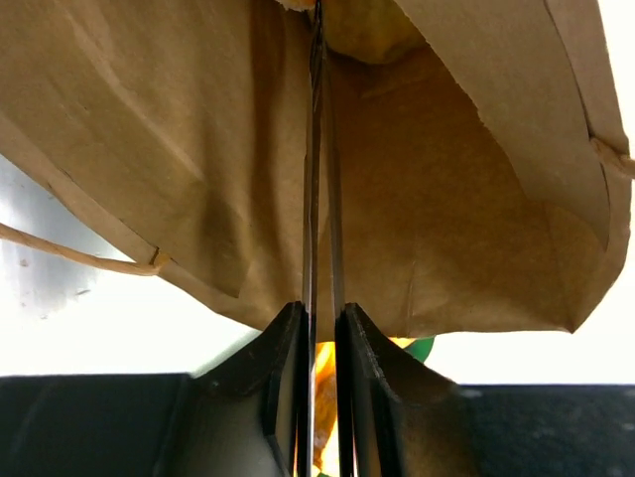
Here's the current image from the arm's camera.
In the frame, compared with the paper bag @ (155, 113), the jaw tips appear lower.
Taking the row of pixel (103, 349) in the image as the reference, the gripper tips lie above it.
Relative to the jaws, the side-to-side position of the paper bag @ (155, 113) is 6.9cm to the left.
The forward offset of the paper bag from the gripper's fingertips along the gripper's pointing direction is 6.1cm.
